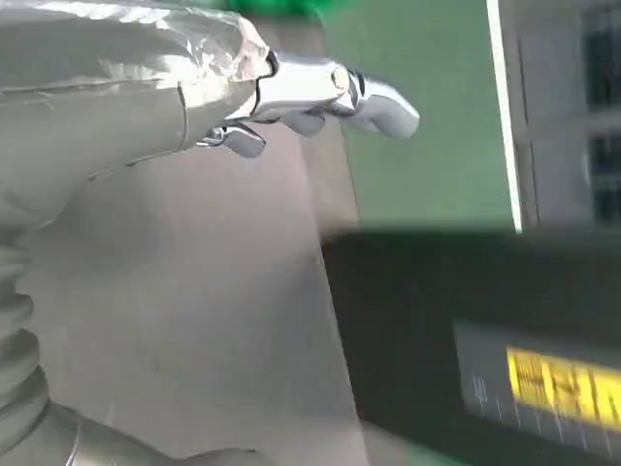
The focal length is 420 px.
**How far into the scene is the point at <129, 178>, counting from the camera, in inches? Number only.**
7.5

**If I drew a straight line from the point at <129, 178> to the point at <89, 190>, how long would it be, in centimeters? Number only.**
1.8

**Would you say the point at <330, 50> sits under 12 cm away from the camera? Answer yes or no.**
No.

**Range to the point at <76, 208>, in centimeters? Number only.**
17.5

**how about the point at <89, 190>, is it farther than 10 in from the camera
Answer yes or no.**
No.

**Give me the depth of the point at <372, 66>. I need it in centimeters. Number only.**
33.9

